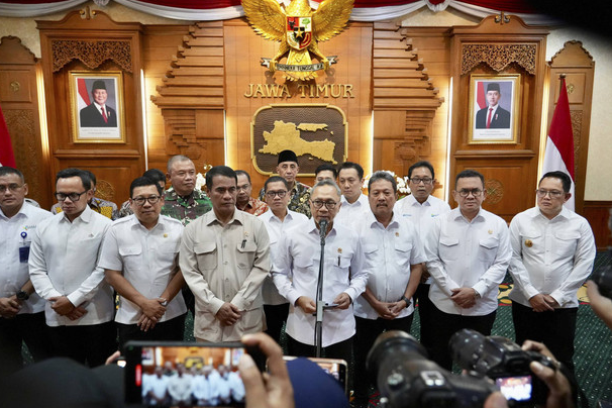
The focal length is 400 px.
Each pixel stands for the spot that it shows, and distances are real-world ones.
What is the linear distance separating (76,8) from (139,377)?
21.2 ft

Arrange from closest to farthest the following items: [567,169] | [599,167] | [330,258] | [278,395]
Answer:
[278,395] < [330,258] < [567,169] < [599,167]

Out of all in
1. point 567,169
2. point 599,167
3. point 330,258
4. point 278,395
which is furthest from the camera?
point 599,167

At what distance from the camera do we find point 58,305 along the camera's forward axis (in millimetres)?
2240

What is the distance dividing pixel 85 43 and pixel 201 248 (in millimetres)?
4992

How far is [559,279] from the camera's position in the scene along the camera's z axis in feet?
8.49

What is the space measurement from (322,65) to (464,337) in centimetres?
511

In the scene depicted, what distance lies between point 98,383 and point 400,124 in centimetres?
563

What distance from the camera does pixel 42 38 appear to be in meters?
5.59

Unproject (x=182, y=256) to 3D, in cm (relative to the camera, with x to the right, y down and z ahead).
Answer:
(-70, 30, 224)

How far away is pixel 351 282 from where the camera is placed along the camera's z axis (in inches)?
94.4

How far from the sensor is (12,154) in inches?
204

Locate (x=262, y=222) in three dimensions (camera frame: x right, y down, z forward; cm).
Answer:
(-26, 11, 237)

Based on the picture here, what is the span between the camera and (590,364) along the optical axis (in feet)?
10.2

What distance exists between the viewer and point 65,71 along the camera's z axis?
5.79 metres

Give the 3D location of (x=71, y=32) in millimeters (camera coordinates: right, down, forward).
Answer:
(-3349, -2440, 5617)

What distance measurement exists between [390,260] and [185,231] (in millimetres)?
1271

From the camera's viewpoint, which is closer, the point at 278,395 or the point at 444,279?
the point at 278,395

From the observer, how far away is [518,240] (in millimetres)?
2728

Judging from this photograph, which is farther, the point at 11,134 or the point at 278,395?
the point at 11,134

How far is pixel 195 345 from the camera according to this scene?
0.93 meters

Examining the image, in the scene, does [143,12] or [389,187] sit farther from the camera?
[143,12]

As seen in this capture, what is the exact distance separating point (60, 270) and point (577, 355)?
3.85 metres
